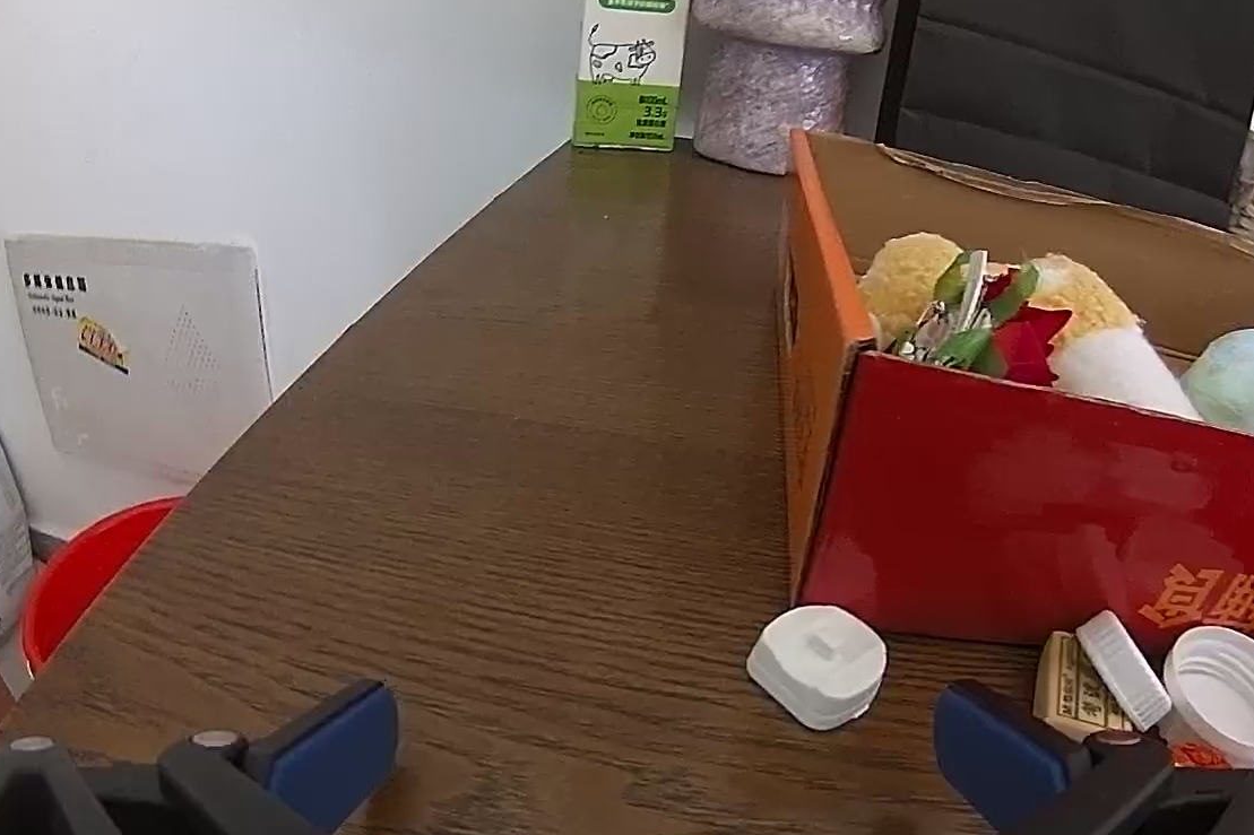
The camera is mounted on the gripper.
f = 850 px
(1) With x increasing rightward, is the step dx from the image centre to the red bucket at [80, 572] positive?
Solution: no
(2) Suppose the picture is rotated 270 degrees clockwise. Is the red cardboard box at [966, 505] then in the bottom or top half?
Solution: top
